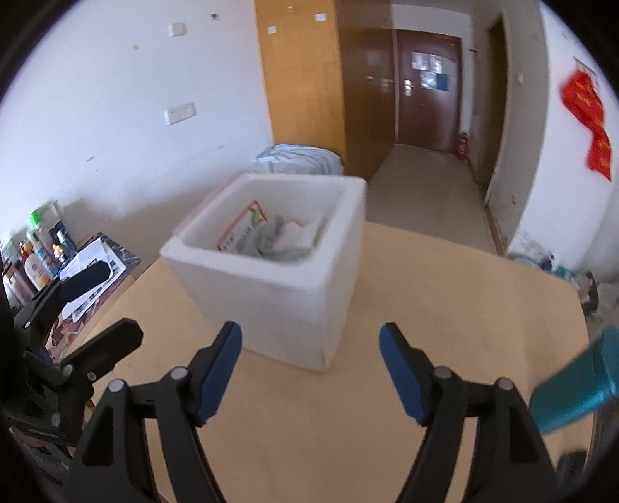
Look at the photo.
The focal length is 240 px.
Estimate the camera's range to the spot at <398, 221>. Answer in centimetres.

173 centimetres

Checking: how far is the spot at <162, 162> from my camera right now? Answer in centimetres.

92 centimetres

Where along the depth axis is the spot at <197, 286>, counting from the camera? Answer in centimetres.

22 centimetres

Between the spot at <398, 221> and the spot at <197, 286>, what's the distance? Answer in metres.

1.74 metres

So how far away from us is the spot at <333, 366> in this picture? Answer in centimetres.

26 centimetres

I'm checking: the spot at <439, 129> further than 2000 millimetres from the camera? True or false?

true

